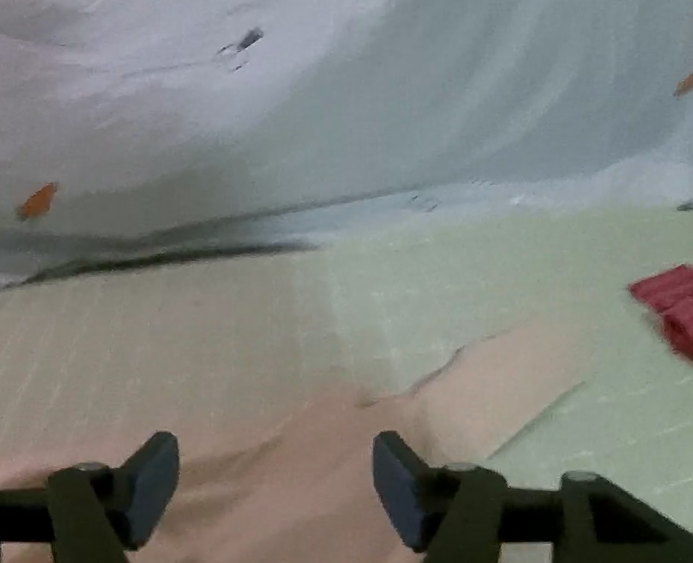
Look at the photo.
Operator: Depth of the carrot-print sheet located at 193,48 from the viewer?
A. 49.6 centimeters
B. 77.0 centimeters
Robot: A
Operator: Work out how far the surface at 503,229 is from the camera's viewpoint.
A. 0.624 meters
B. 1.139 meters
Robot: A
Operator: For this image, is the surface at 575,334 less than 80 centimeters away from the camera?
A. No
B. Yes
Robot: B
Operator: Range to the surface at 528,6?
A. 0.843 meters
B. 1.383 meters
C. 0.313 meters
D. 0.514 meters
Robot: D
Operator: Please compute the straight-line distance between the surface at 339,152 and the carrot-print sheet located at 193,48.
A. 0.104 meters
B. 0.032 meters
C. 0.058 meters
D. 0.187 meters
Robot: D
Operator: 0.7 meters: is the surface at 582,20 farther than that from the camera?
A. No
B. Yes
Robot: A
